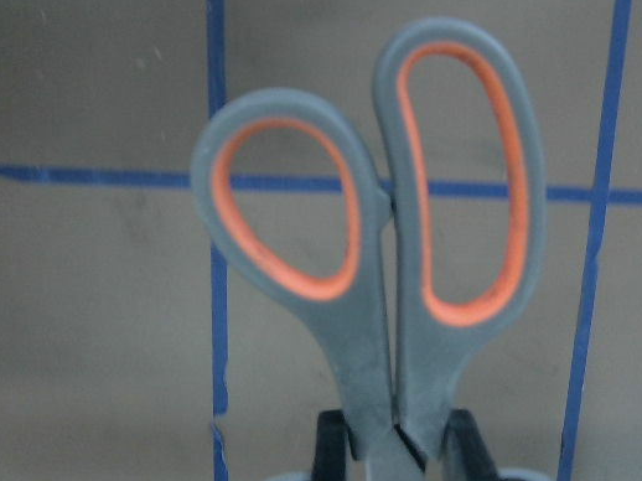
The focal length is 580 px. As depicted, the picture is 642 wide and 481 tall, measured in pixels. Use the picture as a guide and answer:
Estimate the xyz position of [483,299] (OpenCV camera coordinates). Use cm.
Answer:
(4.0, 1.5, 14.1)

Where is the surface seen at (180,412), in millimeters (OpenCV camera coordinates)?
(-93, 114, 389)

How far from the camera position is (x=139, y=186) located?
1.171ft

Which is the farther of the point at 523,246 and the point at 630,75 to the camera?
the point at 630,75

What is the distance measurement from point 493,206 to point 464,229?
24mm

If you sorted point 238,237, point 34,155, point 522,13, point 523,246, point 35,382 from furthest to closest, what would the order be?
point 35,382 > point 34,155 > point 522,13 > point 523,246 > point 238,237

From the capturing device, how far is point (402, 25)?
33.3cm

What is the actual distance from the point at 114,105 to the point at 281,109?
0.815ft

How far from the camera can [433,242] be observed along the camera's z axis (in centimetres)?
36.1

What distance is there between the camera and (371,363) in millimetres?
140

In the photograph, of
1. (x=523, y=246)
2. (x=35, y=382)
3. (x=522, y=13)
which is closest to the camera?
(x=523, y=246)

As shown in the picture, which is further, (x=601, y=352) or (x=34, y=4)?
(x=601, y=352)

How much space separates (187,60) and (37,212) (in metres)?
0.132

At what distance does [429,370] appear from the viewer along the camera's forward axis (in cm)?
13.8

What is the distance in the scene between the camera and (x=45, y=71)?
343 millimetres

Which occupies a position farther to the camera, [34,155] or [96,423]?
[96,423]

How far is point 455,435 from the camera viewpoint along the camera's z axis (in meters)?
0.141

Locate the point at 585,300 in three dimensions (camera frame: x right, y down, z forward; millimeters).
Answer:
(173, 39, 368)

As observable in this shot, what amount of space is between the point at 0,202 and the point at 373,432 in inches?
12.11

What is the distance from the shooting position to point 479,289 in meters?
0.367

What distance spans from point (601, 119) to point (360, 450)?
0.282 meters

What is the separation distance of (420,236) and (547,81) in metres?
0.253

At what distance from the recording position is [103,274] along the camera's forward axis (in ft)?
1.212
